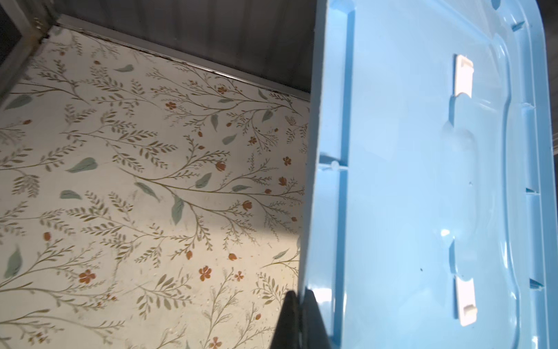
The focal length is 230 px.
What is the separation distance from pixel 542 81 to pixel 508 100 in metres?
0.043

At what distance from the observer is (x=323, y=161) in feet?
0.336

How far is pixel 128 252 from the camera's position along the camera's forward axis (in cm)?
31.1

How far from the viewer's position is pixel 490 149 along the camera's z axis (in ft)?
0.519

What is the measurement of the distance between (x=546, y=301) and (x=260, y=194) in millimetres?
328

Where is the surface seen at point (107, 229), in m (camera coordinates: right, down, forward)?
(-0.214, 0.065, 0.314)

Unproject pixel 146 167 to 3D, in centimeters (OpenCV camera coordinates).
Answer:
(-18.9, -0.9, 35.4)

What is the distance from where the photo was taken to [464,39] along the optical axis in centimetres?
15.7

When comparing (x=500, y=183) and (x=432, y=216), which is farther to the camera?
(x=500, y=183)

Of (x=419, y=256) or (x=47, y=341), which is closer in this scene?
(x=419, y=256)

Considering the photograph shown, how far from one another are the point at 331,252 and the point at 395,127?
0.074m

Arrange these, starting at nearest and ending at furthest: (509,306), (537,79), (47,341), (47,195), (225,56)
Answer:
(509,306) → (537,79) → (47,341) → (47,195) → (225,56)

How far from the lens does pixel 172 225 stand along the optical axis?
335mm

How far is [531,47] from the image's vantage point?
7.08 inches

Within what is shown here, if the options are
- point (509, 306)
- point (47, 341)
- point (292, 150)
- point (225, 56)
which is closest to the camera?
point (509, 306)

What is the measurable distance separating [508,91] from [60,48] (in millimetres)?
578

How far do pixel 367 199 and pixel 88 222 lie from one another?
13.63 inches

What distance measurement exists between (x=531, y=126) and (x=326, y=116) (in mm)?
201

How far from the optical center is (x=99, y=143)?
0.349 m

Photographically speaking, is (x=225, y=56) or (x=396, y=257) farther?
(x=225, y=56)

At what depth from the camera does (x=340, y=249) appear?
0.105m

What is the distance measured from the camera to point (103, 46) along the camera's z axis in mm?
407

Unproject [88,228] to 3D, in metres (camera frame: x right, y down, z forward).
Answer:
(-0.233, 0.062, 0.309)
